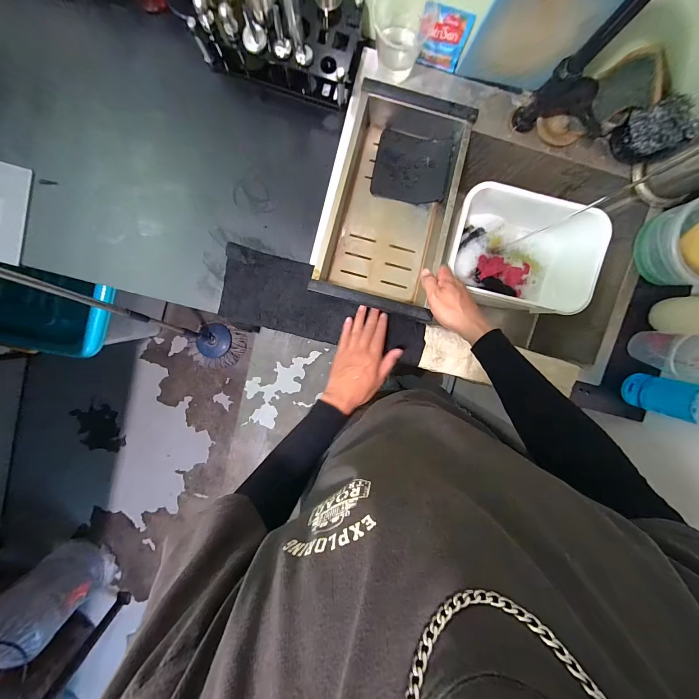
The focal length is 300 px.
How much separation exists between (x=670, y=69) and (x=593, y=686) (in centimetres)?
70.8

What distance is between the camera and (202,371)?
4.827ft

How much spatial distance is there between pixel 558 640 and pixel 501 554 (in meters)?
0.042

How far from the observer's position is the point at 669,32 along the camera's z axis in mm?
392

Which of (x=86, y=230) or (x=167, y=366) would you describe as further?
(x=167, y=366)

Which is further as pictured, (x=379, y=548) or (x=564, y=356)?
(x=564, y=356)

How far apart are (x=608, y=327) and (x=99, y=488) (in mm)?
2196

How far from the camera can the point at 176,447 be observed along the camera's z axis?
1.516 metres

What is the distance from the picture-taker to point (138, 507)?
1523 millimetres

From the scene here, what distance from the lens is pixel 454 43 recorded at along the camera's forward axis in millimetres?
464

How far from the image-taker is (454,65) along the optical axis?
0.496 m

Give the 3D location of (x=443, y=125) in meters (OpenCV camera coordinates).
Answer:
(0.165, -0.397, 0.527)

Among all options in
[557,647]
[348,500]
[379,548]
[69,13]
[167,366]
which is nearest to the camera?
[557,647]

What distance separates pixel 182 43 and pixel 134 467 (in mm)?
1696

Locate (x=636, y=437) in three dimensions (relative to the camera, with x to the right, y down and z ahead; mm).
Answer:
(595, 183, 617)

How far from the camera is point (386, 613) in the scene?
0.155 meters

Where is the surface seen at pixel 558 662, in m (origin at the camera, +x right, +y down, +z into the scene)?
(0.094, 0.141, 0.134)

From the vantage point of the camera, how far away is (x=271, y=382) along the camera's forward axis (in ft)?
4.879

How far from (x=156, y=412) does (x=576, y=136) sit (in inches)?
70.40

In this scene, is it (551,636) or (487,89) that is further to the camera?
(487,89)

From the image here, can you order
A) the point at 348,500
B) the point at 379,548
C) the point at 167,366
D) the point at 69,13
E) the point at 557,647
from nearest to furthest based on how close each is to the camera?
the point at 557,647
the point at 379,548
the point at 348,500
the point at 69,13
the point at 167,366

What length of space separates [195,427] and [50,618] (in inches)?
35.04

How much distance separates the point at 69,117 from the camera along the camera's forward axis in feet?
1.657
